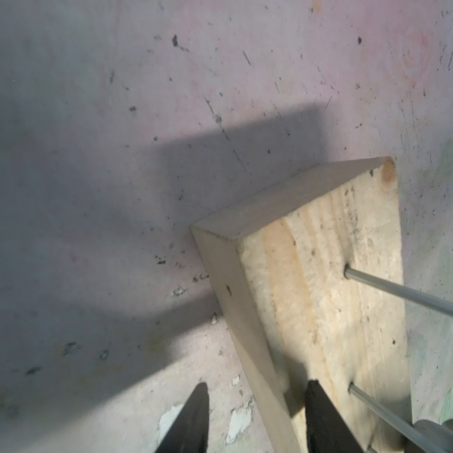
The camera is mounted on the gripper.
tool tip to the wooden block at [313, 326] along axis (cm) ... 0.8
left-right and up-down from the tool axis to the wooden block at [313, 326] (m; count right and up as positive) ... (+0.021, +0.021)
